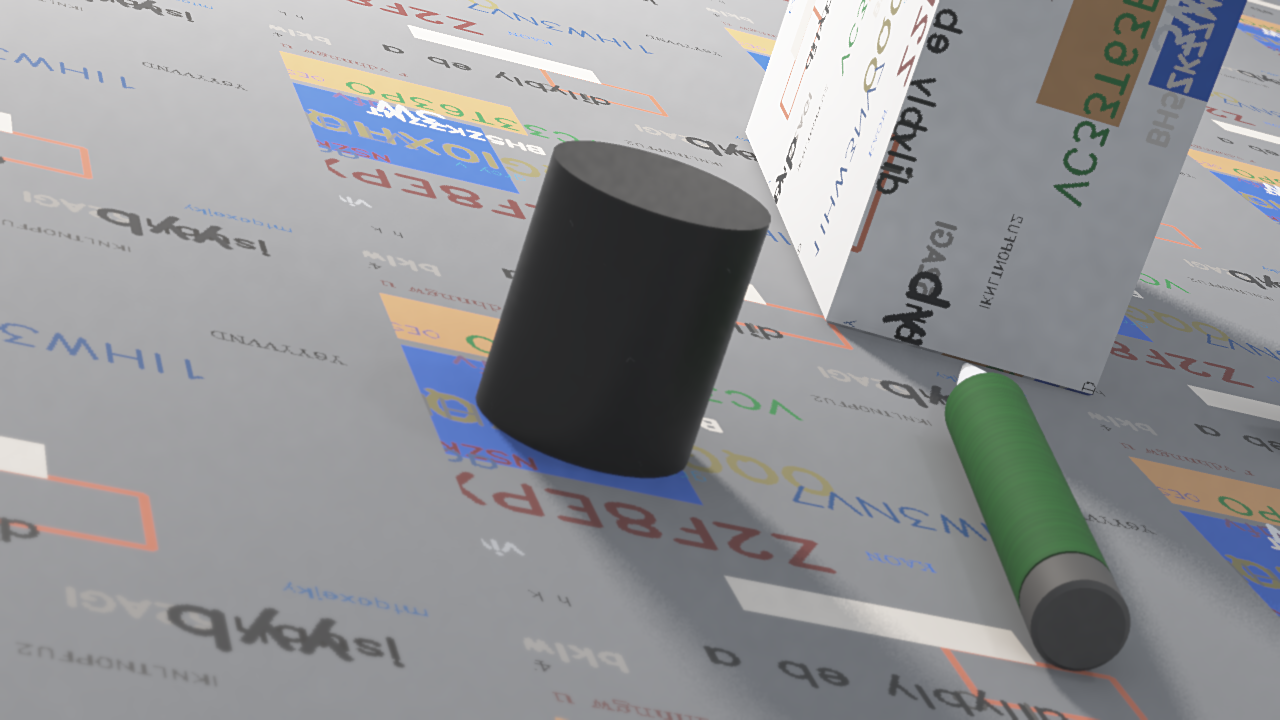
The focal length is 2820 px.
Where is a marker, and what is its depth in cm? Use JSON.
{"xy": [1036, 524], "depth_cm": 47.3}
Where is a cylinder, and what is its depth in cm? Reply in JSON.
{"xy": [621, 309], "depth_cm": 46.3}
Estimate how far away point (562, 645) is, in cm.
40.3
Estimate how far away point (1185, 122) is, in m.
0.59
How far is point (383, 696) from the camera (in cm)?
37.1
